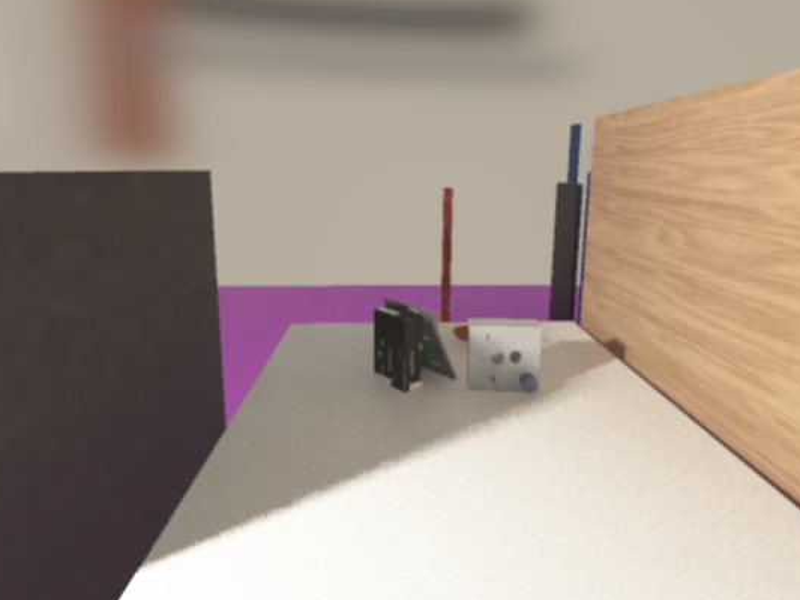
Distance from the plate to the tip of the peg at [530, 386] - 32 millimeters
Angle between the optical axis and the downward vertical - 76°
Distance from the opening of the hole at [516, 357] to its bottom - 32 millimeters
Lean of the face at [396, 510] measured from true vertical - 90°
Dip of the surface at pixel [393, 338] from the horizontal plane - 90°
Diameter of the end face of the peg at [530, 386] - 30 millimeters
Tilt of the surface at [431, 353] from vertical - 27°
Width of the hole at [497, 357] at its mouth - 26 millimeters
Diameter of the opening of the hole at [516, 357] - 26 millimeters
